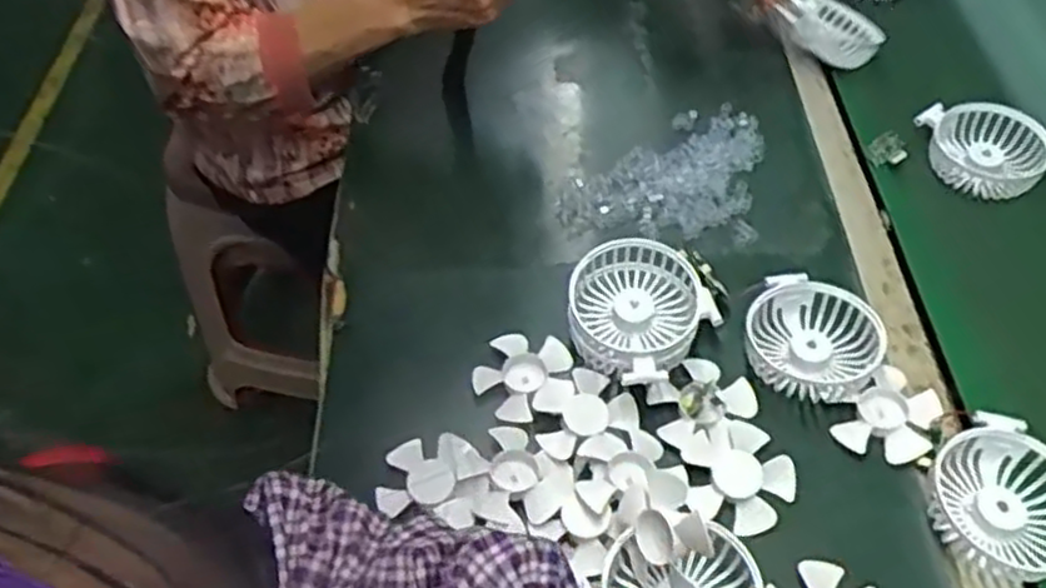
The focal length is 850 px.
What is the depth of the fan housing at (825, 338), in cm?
59.0
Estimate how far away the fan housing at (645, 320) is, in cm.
59.6
